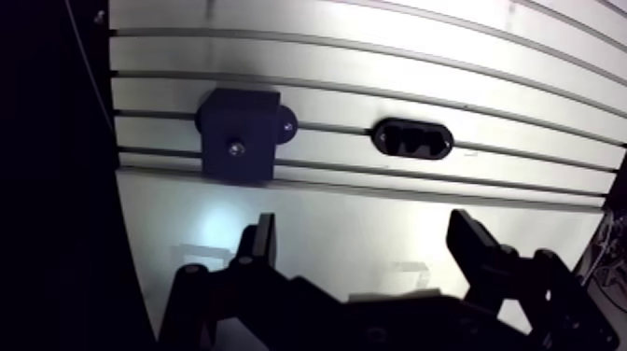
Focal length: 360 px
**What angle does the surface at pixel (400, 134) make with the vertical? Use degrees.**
75

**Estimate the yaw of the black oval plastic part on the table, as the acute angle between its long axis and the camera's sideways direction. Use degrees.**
0

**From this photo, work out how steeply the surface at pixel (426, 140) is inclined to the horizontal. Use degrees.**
35

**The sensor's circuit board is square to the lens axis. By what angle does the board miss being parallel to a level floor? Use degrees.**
27

